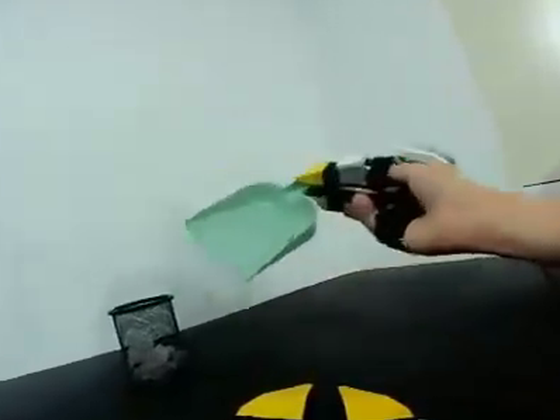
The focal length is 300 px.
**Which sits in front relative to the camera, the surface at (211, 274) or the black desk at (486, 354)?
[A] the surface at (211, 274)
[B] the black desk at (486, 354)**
B

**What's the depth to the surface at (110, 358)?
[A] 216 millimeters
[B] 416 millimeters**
B

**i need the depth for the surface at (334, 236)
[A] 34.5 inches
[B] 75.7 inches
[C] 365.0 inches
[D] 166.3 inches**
A

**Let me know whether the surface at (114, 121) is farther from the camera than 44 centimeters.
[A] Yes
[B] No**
A

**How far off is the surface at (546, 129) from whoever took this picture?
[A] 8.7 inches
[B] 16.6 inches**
B

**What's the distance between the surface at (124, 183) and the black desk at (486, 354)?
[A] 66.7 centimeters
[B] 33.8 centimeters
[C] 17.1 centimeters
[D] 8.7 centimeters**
A

